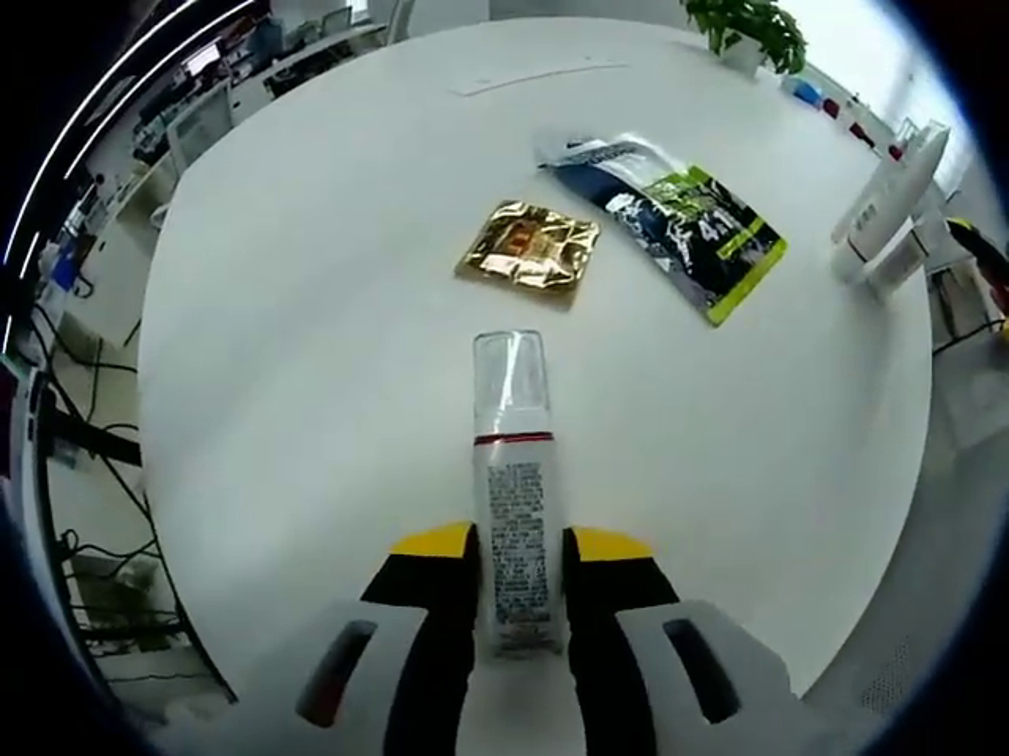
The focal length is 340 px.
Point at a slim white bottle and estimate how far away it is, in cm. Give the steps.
Position in the image: (510, 410)
Endpoints: (473, 495), (560, 492)
Size in pixels = sqrt((560 - 473)**2 + (495 - 492)**2) = 87 px
True size ~ 2.9 cm
Depth = focal length * true size / size in pixels = 340 * 2.9 / 87 = 11.3 cm
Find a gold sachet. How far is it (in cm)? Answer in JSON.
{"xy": [528, 243], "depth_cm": 17.4}
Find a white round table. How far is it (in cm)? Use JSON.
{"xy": [317, 392], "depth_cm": 15.1}
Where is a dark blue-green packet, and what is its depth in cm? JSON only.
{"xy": [678, 219], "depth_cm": 17.6}
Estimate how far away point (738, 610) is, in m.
0.103
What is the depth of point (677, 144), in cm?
21.9
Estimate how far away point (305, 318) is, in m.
0.168
